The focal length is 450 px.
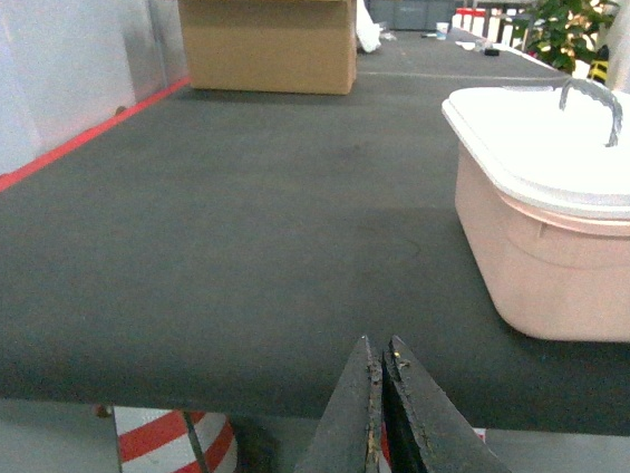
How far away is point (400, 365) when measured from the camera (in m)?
0.085

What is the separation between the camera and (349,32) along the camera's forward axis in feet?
3.948

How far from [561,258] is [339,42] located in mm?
1040

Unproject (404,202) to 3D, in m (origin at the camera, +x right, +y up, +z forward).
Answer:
(0.134, 0.051, 0.674)

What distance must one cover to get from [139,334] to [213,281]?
0.097 m

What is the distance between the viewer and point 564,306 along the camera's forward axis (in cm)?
36.6

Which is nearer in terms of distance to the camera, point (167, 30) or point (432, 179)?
point (432, 179)

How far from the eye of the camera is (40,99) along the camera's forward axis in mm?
885

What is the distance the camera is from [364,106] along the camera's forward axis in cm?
118.4

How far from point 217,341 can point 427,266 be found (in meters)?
0.252

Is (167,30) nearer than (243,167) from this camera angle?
No

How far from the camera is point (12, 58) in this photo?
2.695 ft

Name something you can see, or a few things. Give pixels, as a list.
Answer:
- brown cardboard carton [272, 38]

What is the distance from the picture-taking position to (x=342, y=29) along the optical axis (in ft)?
3.946

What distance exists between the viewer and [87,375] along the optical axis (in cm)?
42.5

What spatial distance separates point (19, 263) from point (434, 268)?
488 millimetres

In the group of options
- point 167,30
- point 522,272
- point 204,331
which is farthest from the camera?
point 167,30

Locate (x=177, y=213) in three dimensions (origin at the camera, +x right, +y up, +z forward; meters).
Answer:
(-0.196, 0.032, 0.656)
